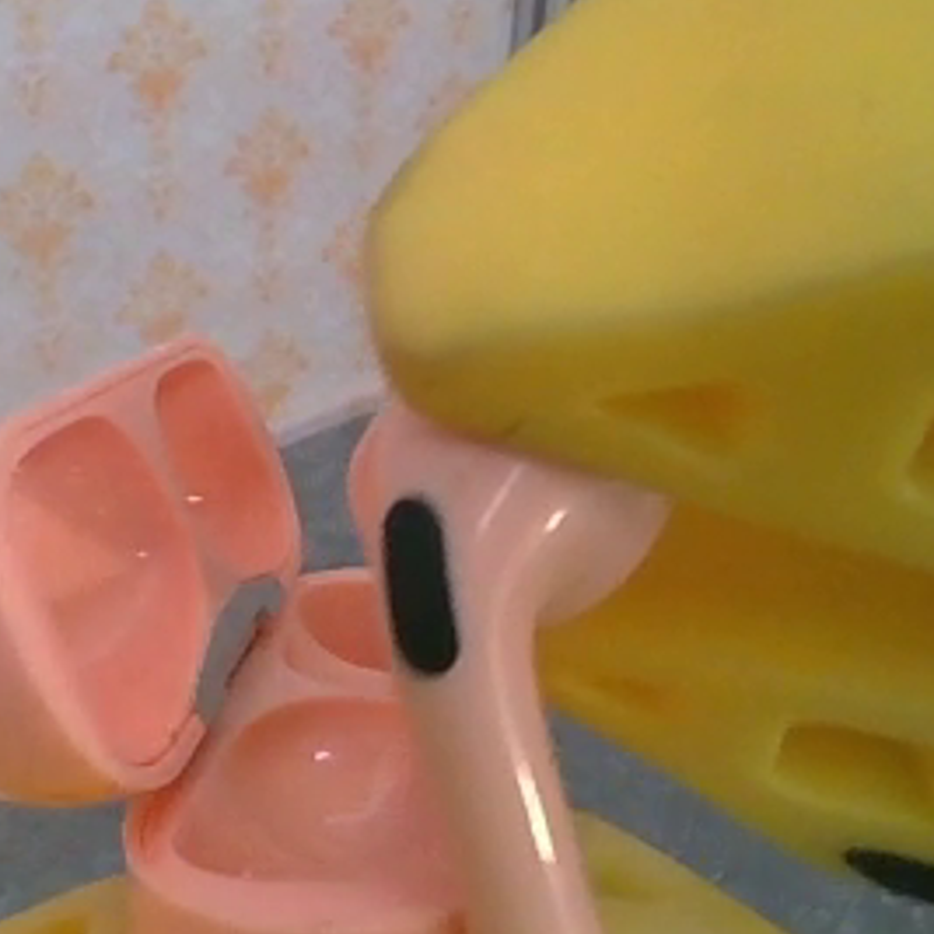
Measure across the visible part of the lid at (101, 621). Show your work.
Physical size ≈ 2.0 cm
Opposite edges: (4, 426), (176, 770)
Apparent size = √((176 - 4)² + (770 - 426)²) = 385 px
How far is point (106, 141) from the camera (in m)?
0.649
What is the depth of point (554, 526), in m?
0.063
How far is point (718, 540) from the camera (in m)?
0.077
